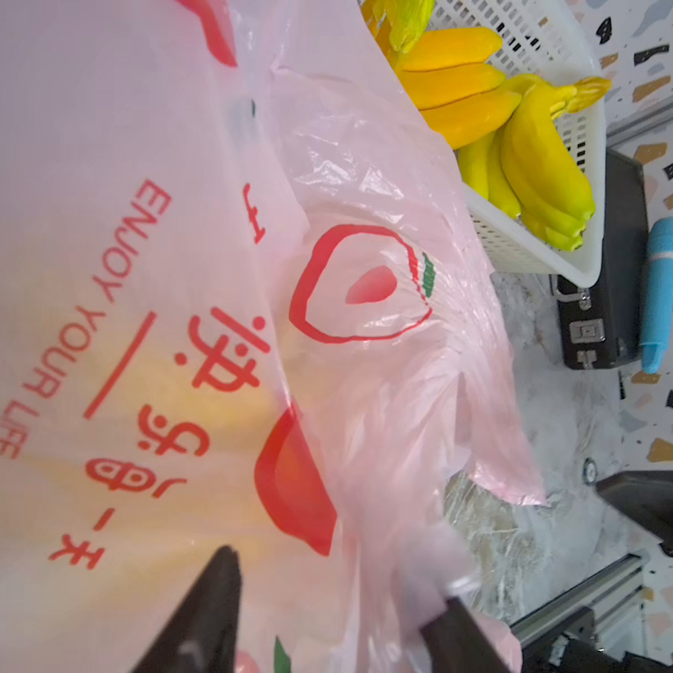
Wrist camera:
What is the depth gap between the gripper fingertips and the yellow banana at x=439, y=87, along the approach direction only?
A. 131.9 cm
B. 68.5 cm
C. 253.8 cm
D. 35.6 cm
D
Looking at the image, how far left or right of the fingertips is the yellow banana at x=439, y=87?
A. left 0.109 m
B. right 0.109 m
B
